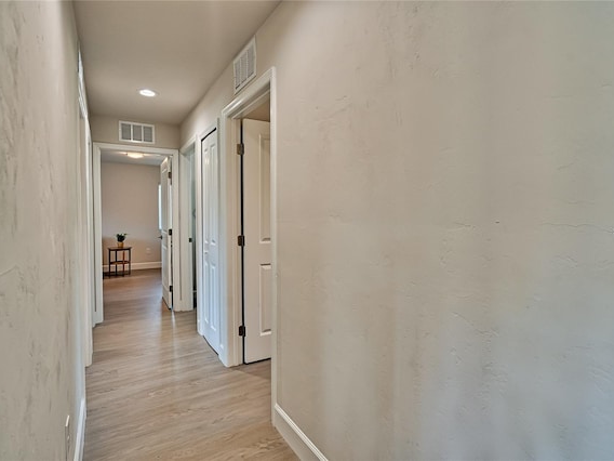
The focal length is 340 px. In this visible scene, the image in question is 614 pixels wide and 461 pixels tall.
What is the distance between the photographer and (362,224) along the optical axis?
139cm

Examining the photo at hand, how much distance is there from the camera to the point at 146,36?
224cm

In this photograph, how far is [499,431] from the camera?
0.92 meters

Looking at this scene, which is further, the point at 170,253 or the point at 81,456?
the point at 170,253

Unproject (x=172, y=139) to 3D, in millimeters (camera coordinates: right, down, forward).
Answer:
(-1738, -1177, 4361)

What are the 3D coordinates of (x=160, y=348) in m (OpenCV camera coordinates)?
(-1.43, 1.15, 3.28)

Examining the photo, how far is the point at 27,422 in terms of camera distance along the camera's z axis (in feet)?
2.40

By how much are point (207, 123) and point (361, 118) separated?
90.7 inches

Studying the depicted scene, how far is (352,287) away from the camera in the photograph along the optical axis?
57.1 inches

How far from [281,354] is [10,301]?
157 cm

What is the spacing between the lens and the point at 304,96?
5.77 feet

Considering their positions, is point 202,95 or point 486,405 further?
point 202,95

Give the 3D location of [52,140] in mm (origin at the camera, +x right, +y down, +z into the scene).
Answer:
(-867, -307, 1143)

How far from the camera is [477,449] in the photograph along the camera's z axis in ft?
3.20

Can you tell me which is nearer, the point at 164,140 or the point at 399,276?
the point at 399,276

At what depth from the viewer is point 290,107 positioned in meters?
1.89

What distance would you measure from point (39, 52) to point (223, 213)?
1925 mm

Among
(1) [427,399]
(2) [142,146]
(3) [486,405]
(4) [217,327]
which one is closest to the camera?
(3) [486,405]

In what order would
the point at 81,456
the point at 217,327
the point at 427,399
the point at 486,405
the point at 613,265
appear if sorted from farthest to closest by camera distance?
1. the point at 217,327
2. the point at 81,456
3. the point at 427,399
4. the point at 486,405
5. the point at 613,265

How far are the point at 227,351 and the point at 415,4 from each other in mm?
2683

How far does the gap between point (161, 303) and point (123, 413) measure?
2.84 metres

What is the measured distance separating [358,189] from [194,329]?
3139mm

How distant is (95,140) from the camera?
3.90 m
